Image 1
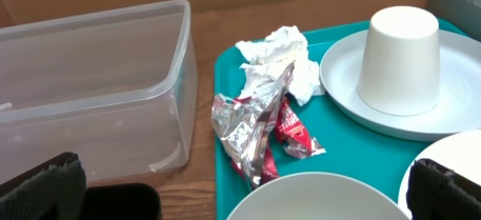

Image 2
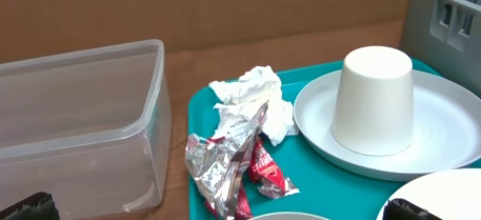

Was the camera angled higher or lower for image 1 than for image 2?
lower

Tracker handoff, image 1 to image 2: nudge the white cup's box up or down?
down

